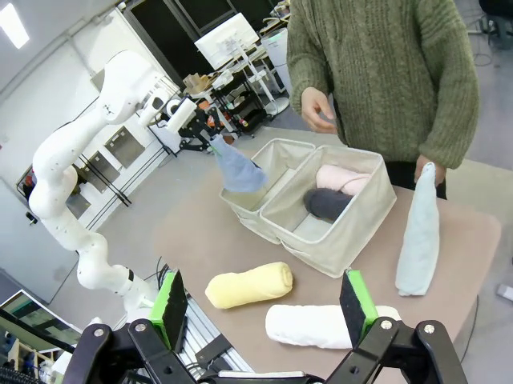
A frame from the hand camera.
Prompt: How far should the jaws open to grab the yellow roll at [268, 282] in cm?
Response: 7.8 cm.

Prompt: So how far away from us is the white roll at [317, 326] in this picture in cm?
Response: 52.3 cm.

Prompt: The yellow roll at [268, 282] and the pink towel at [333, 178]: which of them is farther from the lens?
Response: The pink towel.

